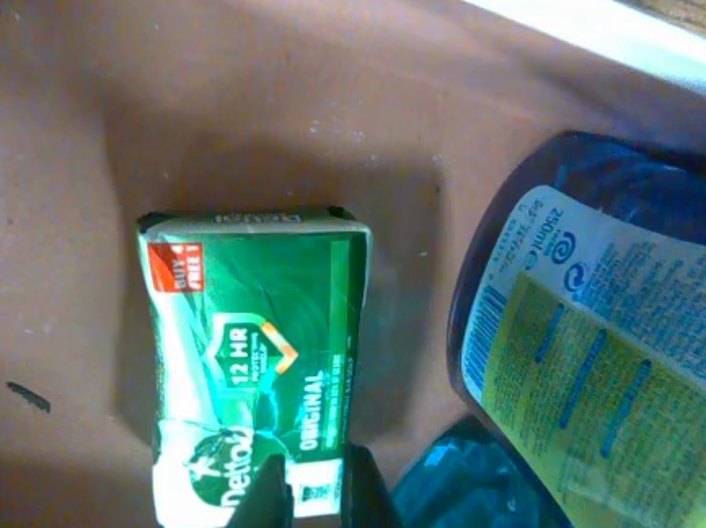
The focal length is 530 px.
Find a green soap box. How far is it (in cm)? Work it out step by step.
Pixel: (250, 364)
Opposite edges: (157, 374), (353, 368)
Span in pixels = √((353 − 157)² + (374 − 368)²) = 196 px
True span ≈ 4.9 cm
Distance = focal length × true span ÷ span in pixels = 530 × 4.9 ÷ 196 = 13.2 cm
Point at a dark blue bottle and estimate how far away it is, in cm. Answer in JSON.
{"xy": [625, 356], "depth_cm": 8.9}
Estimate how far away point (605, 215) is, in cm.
10.4
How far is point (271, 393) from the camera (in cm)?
13.1
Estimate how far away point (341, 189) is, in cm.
14.6
